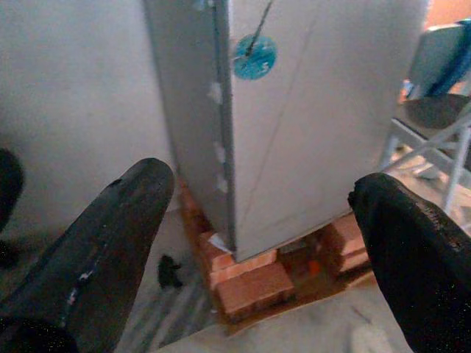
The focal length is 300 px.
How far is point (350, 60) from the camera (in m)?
0.552
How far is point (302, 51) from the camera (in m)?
0.486
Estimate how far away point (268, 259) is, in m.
0.894
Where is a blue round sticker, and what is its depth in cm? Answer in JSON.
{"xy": [254, 62], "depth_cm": 45.5}
